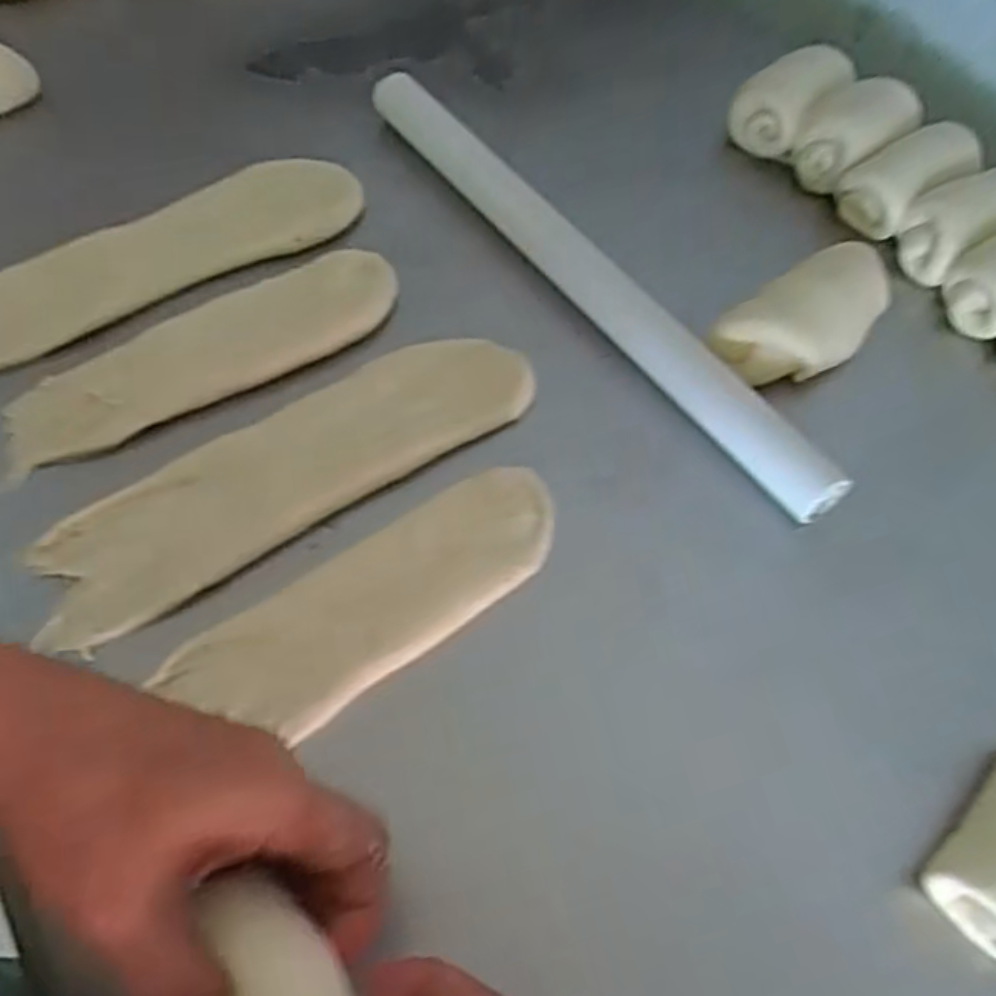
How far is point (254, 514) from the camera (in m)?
0.471
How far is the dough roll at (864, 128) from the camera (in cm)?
61.3
